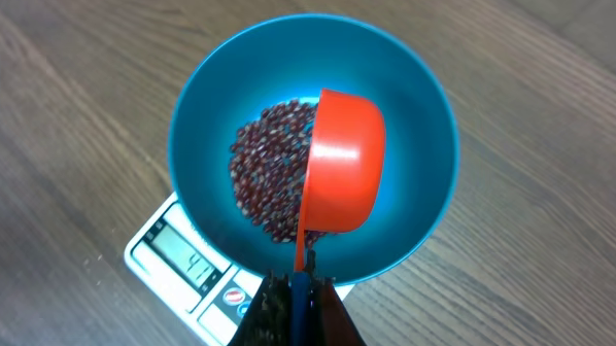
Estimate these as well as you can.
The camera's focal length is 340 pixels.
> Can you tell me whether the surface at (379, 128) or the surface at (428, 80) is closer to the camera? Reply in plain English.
Should be the surface at (379, 128).
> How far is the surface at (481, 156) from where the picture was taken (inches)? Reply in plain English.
It's about 11.9 inches away.
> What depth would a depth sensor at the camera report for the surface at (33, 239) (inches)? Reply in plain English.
Somewhere near 10.7 inches.
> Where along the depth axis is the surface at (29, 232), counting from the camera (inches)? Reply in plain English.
It's about 10.7 inches away.
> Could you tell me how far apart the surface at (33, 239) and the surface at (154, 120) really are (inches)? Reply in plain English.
My estimate is 5.4 inches.
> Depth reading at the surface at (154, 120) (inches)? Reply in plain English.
It's about 11.9 inches away.
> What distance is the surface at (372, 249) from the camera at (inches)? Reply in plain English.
It's about 8.2 inches away.
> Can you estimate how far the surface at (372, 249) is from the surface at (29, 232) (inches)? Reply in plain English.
Just about 10.9 inches.
